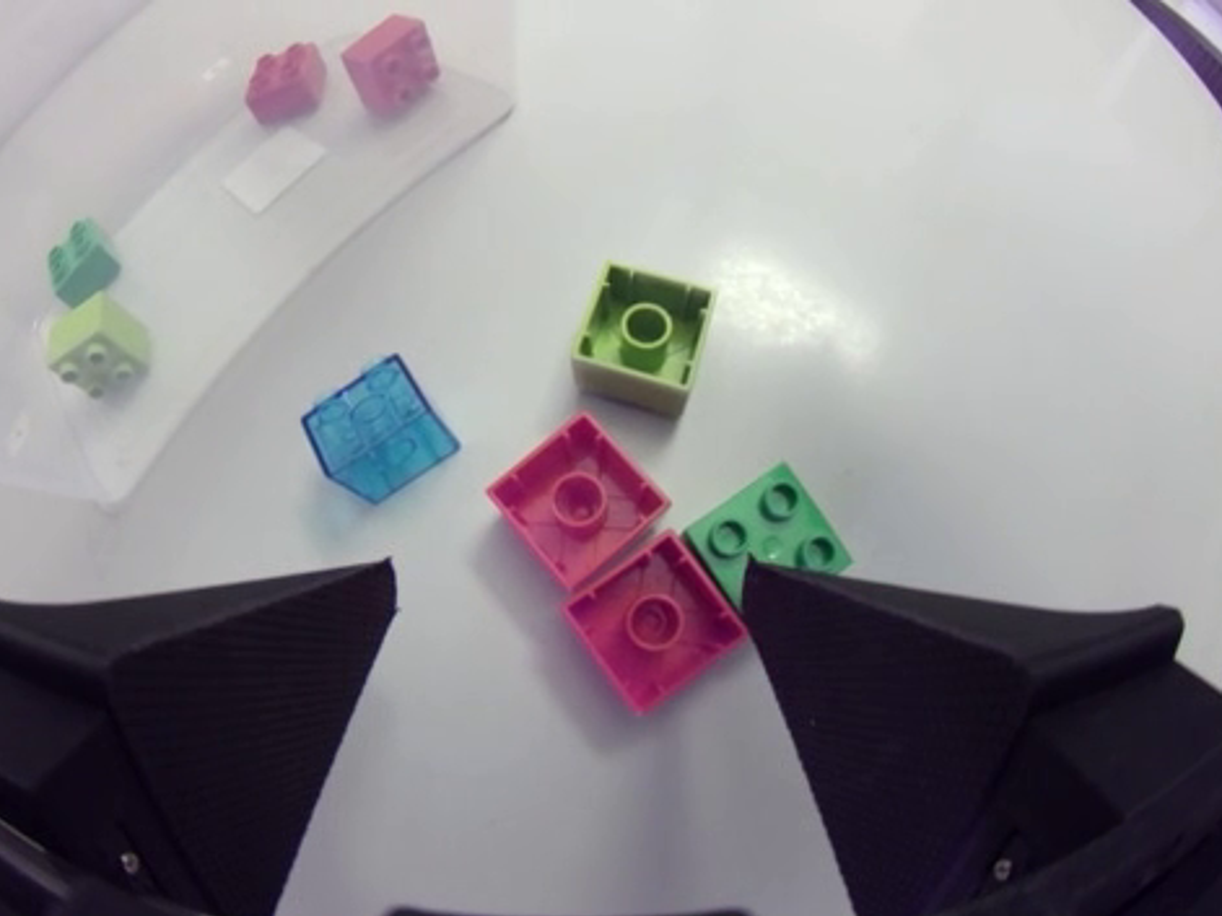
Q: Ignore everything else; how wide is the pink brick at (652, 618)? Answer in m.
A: Close to 0.032 meters.
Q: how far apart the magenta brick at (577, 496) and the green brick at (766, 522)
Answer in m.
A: roughly 0.047 meters
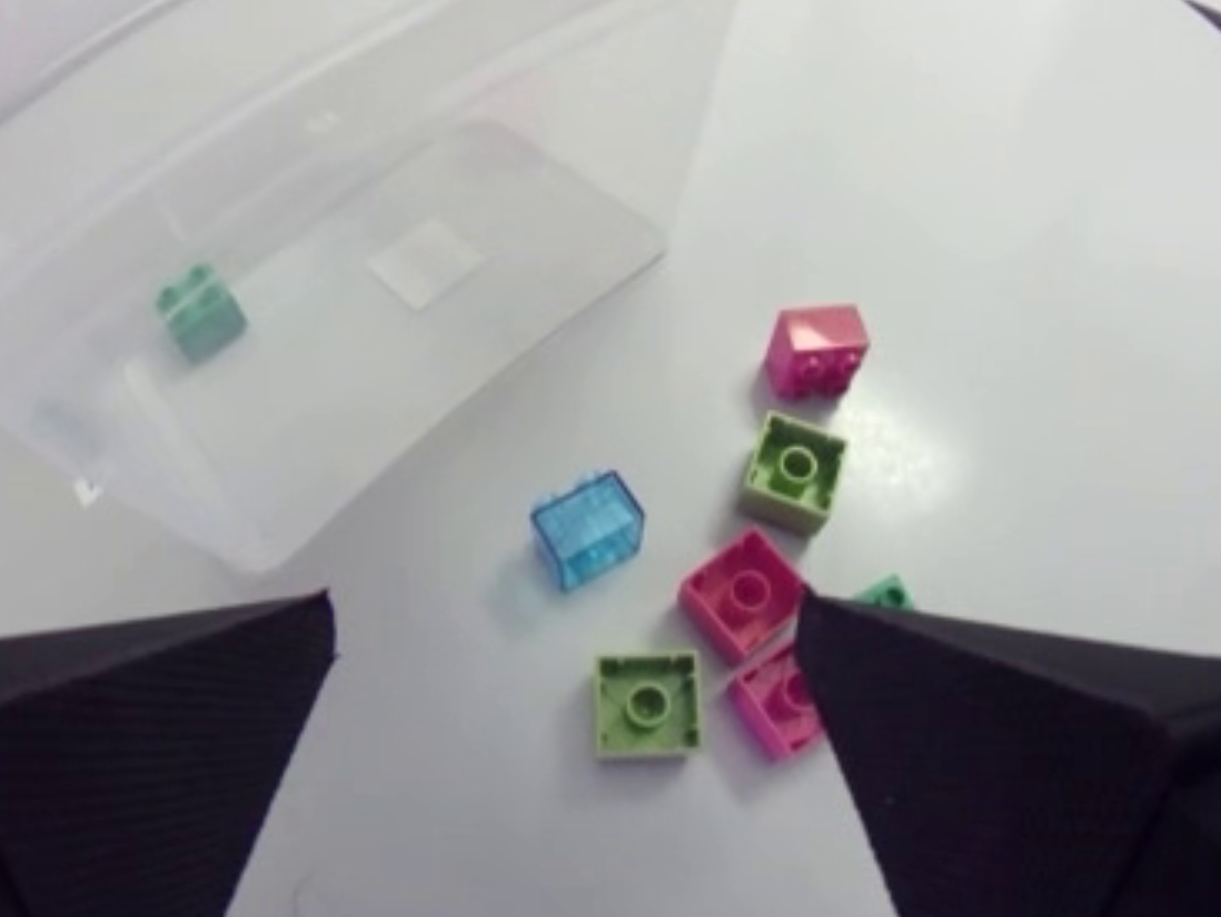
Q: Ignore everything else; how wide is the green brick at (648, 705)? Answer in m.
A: Close to 0.032 meters.
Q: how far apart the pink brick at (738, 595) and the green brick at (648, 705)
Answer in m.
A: roughly 0.047 meters
